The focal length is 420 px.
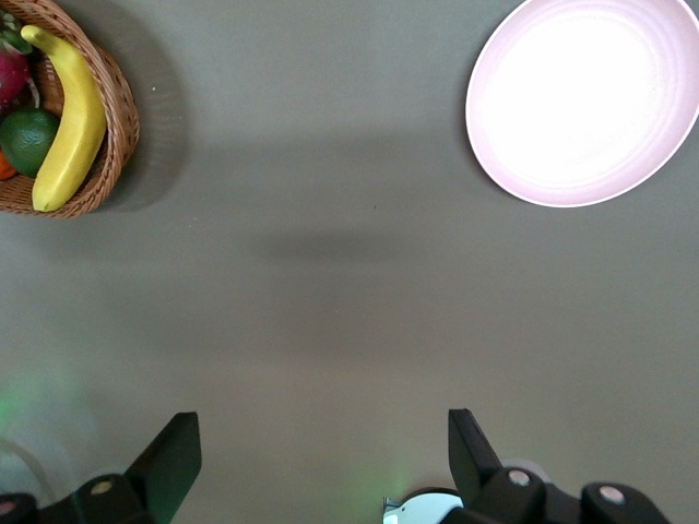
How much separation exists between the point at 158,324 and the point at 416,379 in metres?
0.378

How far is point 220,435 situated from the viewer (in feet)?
2.224

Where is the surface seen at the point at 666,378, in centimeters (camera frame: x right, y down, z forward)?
(36.3, 13.2, 48.3)

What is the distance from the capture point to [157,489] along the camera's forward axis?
0.117 metres

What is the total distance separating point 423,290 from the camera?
0.506m

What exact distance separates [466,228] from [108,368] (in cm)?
59.6

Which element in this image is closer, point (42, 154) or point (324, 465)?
point (42, 154)

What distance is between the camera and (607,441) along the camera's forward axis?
53.1 cm

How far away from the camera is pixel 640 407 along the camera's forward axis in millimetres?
504

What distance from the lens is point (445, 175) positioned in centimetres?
45.0

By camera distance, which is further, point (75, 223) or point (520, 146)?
point (75, 223)

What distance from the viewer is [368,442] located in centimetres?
61.7

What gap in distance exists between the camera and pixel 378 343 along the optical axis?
54.7 cm

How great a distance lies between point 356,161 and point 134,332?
0.431 metres

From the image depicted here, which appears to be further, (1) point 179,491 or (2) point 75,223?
(2) point 75,223

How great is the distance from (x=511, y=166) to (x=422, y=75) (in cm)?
12.7

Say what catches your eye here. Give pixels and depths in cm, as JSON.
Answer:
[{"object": "pink plate", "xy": [583, 98], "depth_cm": 38.9}, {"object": "banana", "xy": [68, 121], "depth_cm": 45.7}]

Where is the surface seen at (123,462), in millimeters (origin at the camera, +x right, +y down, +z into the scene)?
(-415, 362, 762)
